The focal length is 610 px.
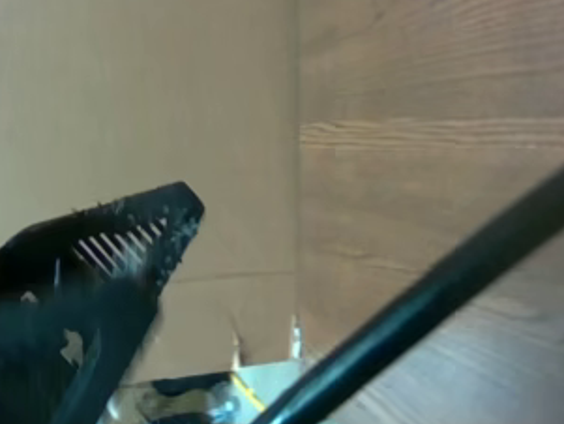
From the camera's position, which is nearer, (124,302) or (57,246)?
(124,302)

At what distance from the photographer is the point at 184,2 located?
0.845 meters

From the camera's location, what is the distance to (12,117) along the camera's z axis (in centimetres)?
76.1

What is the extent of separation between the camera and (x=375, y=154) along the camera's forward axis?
0.754m

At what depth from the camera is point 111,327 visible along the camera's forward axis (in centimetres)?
13.4

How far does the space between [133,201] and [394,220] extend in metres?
0.528

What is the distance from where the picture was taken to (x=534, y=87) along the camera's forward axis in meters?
0.537

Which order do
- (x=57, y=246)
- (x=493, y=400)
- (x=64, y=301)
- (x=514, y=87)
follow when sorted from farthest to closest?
(x=493, y=400) → (x=514, y=87) → (x=57, y=246) → (x=64, y=301)

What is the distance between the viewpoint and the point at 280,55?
91.3 cm

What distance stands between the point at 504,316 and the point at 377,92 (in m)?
0.301

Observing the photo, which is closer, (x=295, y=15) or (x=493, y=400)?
(x=493, y=400)

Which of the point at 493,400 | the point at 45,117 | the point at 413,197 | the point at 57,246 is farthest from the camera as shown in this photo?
the point at 45,117

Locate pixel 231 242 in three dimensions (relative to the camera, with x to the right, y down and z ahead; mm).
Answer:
(-78, 47, 909)

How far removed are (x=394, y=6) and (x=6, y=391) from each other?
65.4cm

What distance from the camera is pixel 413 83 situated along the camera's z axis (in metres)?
0.681

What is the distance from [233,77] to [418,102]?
312mm

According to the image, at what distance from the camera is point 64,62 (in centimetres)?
78.4

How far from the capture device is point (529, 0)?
53.9 centimetres

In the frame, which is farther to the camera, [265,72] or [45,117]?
[265,72]

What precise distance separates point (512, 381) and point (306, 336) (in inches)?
16.08

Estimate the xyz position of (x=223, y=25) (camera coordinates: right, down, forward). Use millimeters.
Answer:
(-85, -264, 872)

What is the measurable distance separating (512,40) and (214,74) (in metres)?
0.434

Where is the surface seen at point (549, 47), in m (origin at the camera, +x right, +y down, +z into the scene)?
(0.212, -0.131, 0.522)
